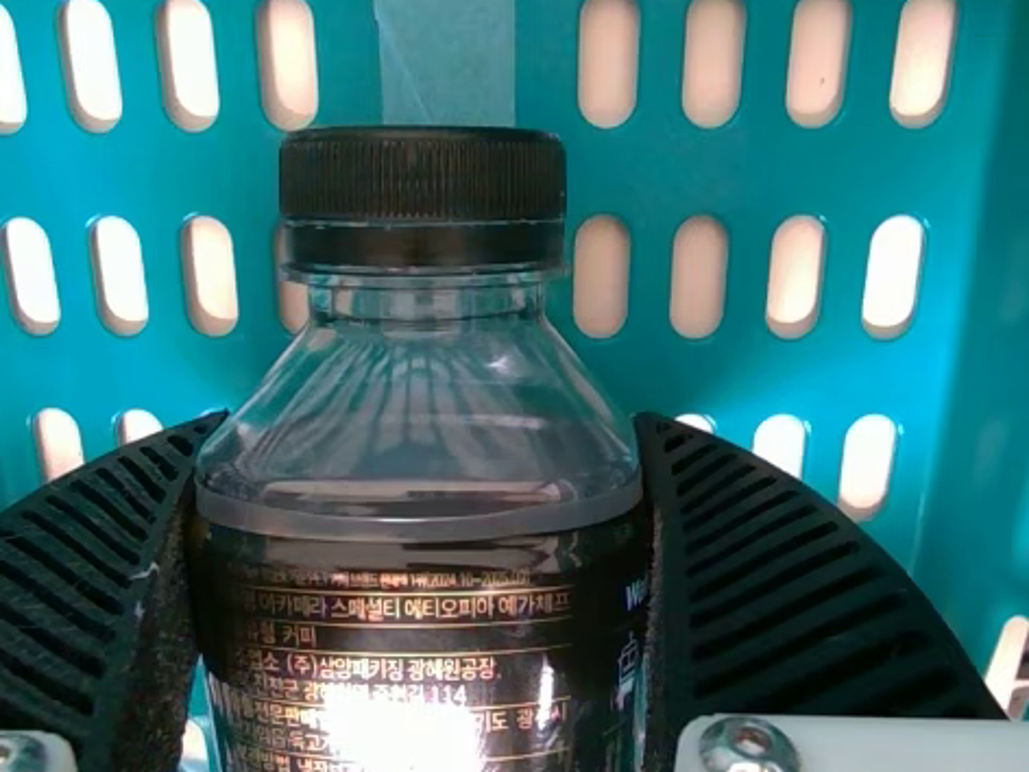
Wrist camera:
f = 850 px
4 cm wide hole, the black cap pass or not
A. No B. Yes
B. Yes

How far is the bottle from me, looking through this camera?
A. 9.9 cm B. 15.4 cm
A. 9.9 cm

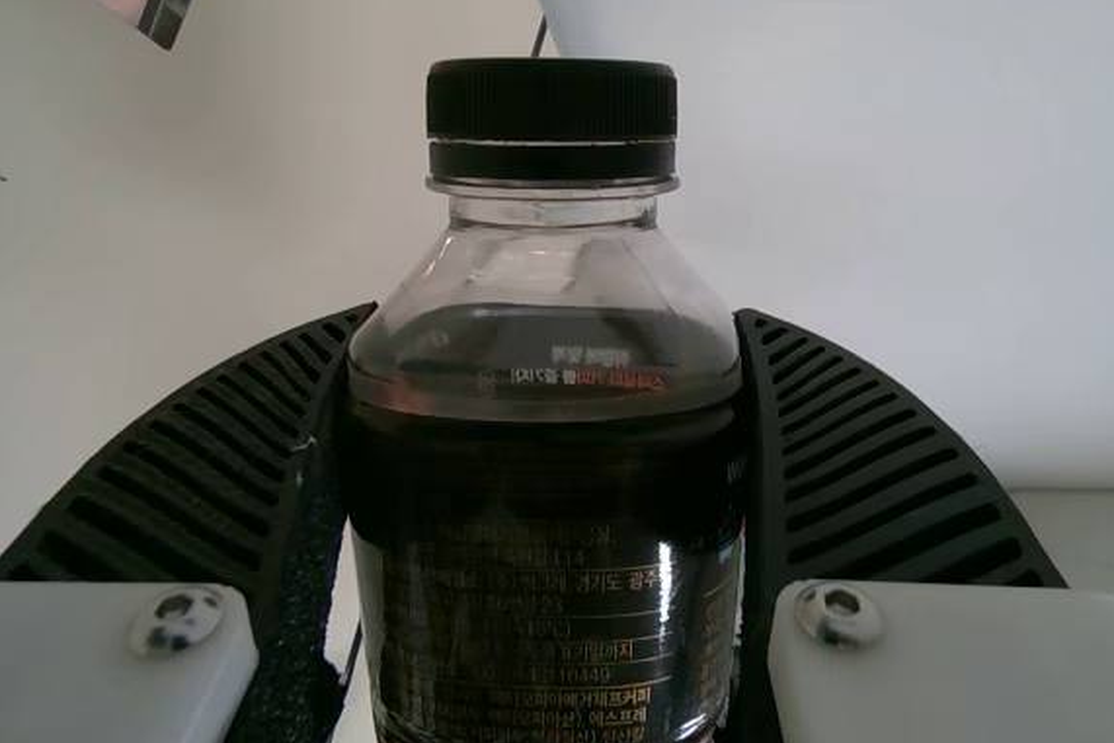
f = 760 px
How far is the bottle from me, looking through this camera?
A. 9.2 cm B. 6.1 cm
A. 9.2 cm

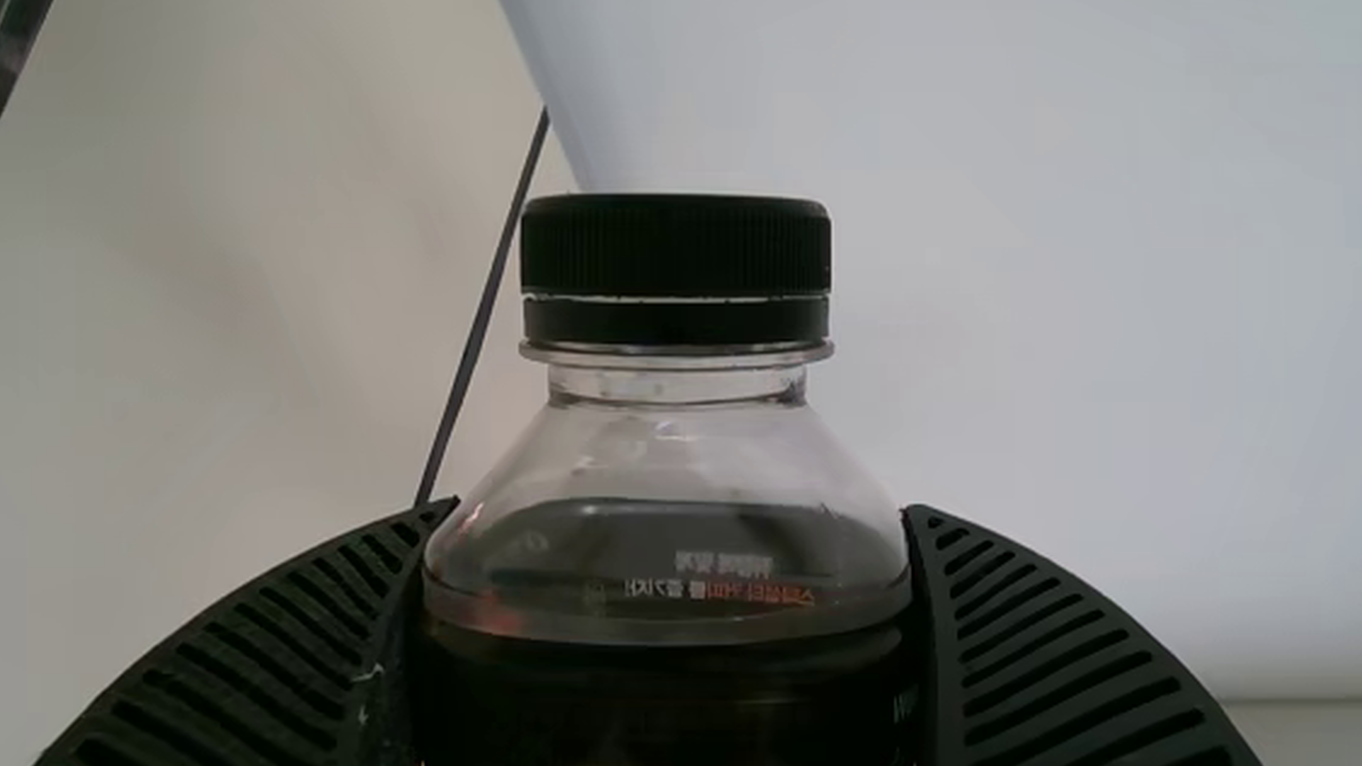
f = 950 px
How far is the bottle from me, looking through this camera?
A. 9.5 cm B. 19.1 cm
A. 9.5 cm

